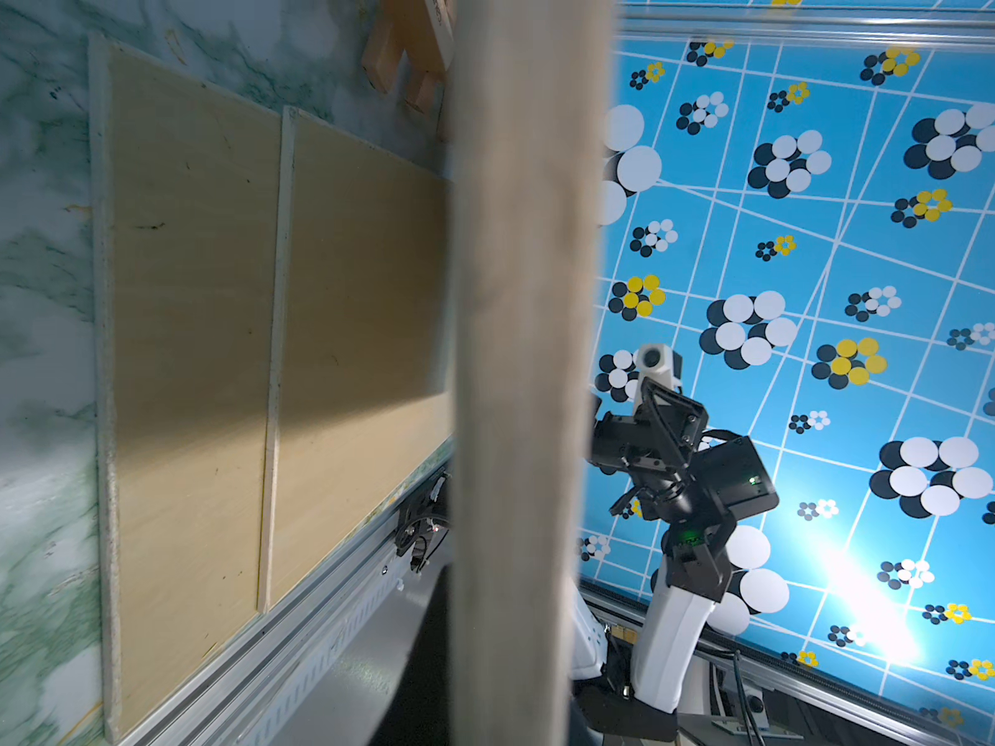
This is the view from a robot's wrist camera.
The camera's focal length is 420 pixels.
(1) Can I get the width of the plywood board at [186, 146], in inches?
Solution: Approx. 3 inches.
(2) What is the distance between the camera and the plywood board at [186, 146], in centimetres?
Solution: Approx. 18 centimetres.
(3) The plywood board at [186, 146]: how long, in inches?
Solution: Approx. 12 inches.
